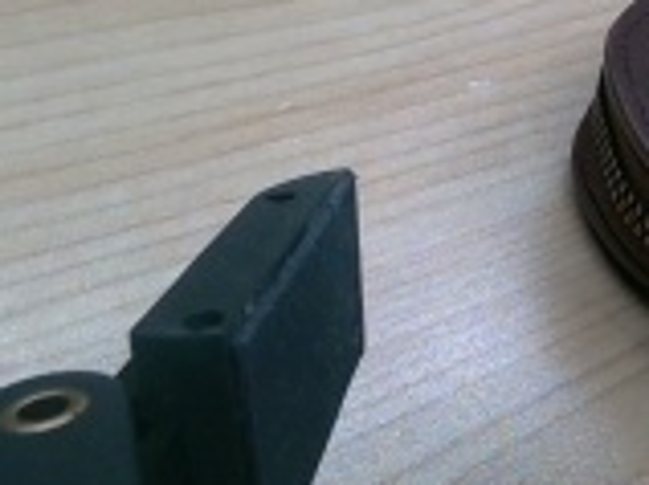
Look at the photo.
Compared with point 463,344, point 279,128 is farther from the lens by one inch.
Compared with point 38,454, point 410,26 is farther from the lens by five inches.
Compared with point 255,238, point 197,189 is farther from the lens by three inches.
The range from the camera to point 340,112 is seven inches.
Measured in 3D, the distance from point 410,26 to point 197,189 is two inches.
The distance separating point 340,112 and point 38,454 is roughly four inches.
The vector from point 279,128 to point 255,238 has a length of three inches.
